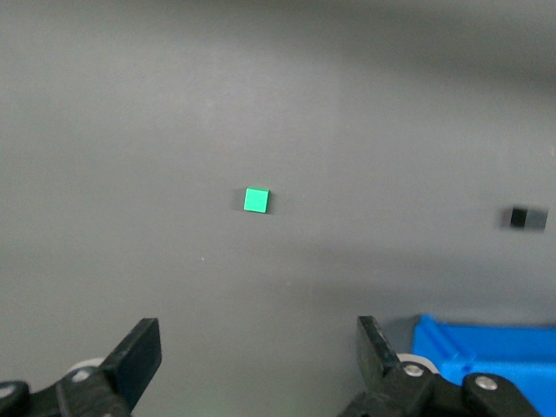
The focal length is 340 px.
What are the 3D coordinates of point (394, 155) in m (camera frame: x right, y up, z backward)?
(0.191, 0.094, -0.562)

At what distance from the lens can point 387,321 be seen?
61.3 centimetres

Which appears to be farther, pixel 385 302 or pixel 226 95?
pixel 385 302

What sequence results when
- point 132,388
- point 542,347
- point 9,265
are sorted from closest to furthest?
1. point 132,388
2. point 542,347
3. point 9,265

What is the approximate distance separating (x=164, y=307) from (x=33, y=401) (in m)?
0.549

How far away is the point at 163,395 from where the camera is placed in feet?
2.140

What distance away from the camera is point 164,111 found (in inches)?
21.99

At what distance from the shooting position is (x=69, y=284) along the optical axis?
0.617 m

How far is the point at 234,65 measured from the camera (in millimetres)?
543

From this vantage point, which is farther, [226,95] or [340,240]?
[340,240]

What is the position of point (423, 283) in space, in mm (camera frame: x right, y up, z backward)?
(255, -128, -599)

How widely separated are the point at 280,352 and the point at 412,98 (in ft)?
1.653

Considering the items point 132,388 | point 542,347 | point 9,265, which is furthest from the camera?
point 9,265

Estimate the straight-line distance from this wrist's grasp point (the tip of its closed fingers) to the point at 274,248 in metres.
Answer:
0.431

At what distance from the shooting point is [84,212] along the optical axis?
1.944 feet

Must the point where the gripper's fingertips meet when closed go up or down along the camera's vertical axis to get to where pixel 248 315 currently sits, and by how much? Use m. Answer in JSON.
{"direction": "down", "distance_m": 0.128}

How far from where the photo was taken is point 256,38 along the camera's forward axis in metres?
0.535

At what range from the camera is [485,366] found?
0.468 m

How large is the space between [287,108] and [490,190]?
37.0cm

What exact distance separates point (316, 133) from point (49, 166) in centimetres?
46.5

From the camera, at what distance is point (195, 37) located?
21.14 inches

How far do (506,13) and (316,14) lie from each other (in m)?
0.294

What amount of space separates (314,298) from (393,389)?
20.64 inches

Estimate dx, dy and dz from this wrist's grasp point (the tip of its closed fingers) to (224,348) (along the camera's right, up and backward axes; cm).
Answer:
(-9.5, -19.5, -46.7)

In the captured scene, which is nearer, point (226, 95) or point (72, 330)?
point (226, 95)

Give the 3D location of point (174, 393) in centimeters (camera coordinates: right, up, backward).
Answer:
(-20.8, -35.4, -65.1)

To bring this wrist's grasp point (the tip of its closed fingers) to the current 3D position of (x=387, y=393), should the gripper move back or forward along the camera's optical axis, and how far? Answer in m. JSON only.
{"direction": "back", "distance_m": 0.070}
